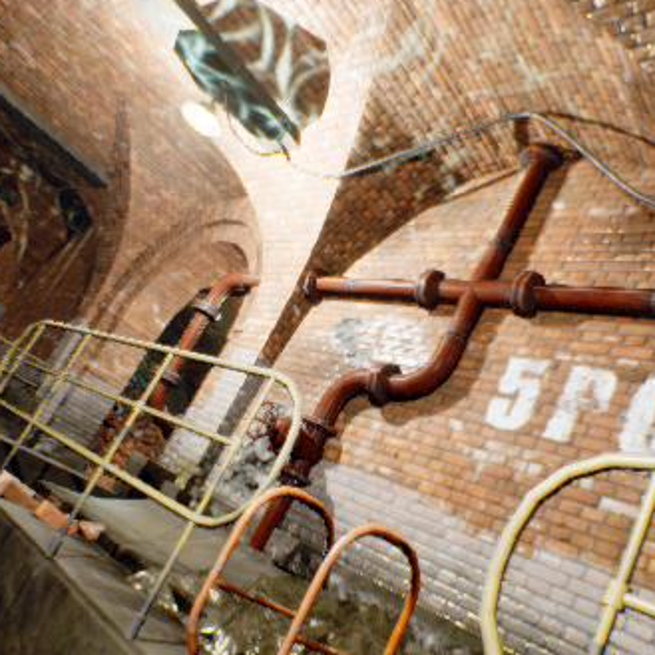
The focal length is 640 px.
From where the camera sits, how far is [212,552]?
513 cm

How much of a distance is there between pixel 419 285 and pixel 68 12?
5456 mm

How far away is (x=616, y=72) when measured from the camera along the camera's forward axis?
183 inches

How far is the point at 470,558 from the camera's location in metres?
4.29

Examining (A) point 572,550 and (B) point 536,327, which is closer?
(A) point 572,550

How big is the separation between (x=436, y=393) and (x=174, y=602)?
2.68 m

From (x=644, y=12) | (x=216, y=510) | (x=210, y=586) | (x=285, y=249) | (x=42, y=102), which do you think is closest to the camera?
(x=210, y=586)

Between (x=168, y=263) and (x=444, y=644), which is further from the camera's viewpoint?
(x=168, y=263)

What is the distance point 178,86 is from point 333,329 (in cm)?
363

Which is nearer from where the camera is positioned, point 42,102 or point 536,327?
point 536,327

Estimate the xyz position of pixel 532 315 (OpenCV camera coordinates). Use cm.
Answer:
(164, -8, 514)

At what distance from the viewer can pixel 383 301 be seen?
6.43 meters

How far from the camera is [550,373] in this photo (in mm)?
4760

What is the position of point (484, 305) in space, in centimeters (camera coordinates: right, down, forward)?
(134, -17, 551)

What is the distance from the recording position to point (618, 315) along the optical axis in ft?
15.4

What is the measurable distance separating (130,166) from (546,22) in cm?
691

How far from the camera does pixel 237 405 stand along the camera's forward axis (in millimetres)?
6758

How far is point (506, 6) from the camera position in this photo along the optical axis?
16.1ft

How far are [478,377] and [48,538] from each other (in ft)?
11.0

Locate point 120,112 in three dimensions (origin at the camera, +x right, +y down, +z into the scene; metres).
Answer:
(-2.93, -2.99, 9.19)

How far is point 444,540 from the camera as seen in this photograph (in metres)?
4.49

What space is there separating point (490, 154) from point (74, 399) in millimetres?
7183

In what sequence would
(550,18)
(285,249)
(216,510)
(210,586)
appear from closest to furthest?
(210,586) < (550,18) < (216,510) < (285,249)
